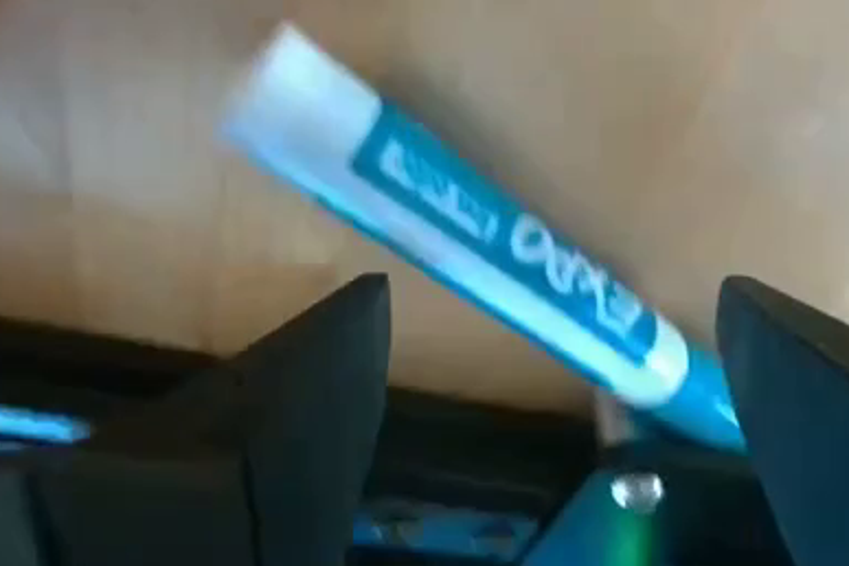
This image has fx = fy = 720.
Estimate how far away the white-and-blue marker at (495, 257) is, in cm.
11.4
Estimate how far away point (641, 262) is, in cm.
13.1
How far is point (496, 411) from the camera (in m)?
0.159
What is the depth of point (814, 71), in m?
0.107
